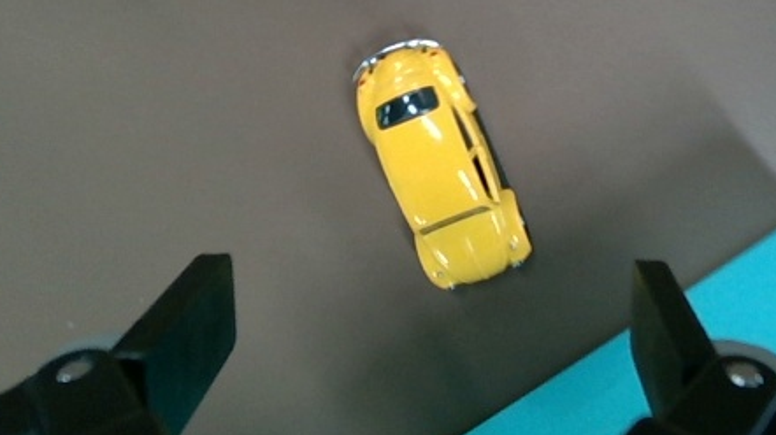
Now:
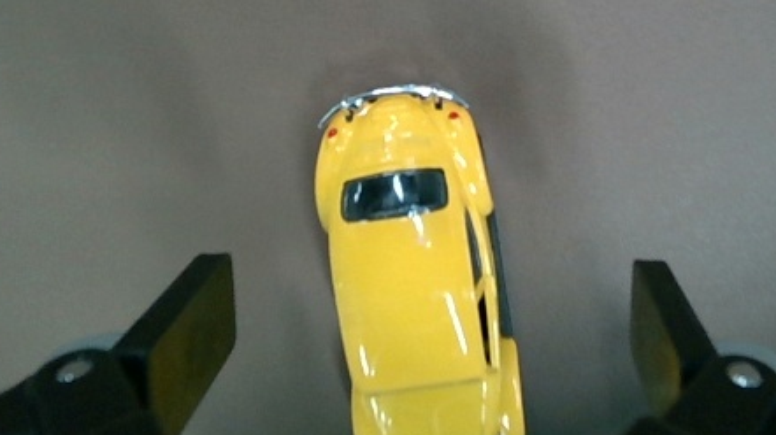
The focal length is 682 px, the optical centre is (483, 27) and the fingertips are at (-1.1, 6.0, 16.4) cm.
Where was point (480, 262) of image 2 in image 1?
[469, 137]
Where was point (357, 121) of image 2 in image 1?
[375, 72]
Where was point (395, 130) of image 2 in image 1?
[400, 70]
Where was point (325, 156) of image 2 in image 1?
[361, 98]
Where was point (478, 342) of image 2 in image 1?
[479, 185]
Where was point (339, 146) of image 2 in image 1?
[368, 89]
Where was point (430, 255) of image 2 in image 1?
[436, 139]
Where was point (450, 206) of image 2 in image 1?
[441, 106]
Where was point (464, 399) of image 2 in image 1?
[481, 222]
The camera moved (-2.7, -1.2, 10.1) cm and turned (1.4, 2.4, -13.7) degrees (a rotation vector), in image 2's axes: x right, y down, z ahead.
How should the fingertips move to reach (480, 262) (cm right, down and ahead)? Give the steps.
Match in image 1: (469, 137)
Lens distortion: small
Without the rotation = (469, 137) rotated by (-1.4, -2.4, 13.7) degrees = (413, 144)
Parallax in y = 144 − 262 = -118 px
Pixels from centre = 144 − 27 = 117 px
Depth = (focal length × move down − pixels from centre × move ahead) / parallax = (682 × (-1.2) − 117 × 10.1) / (-118) = (-818.4 − 1181.7) / (-118) = -2000.1 / (-118) = 16.9 cm
Right of the camera = (x − centre x) × depth / focal length = (480 − 483) × 16.9 / 682 = -0.1 cm
Down from the camera = (y − centre y) × depth / focal length = (262 − 27) × 16.9 / 682 = 5.8 cm
From the fingertips = (right, down, depth) − fingertips = (-0.1, 5.8, 16.9) − (-1.1, 6.0, 16.4) = (1.0, -0.2, 0.5) cm
Would closing now pinch that exact spot? maybe
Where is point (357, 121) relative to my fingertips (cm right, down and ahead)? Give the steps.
Match in image 1: (375, 72)
Lens distortion: small
Without the rotation = (375, 72) rotated by (-1.4, -2.4, 13.7) degrees = (336, 58)
Parallax in y = 58 − 121 = -63 px
Pixels from centre = 58 − 27 = 31 px
Depth = (focal length × move down − pixels from centre × move ahead) / parallax = (682 × (-1.2) − 31 × 10.1) / (-63) = (-818.4 − 313.1) / (-63) = -1131.5 / (-63) = 18.0 cm
Right of the camera = (x − centre x) × depth / focal length = (357 − 483) × 18.0 / 682 = -3.3 cm
Down from the camera = (y − centre y) × depth / focal length = (121 − 27) × 18.0 / 682 = 2.5 cm
From the fingertips = (right, down, depth) − fingertips = (-3.3, 2.5, 18.0) − (-1.1, 6.0, 16.4) = (-2.2, -3.5, 1.6) cm
Would closing now pinch that exact spot? no
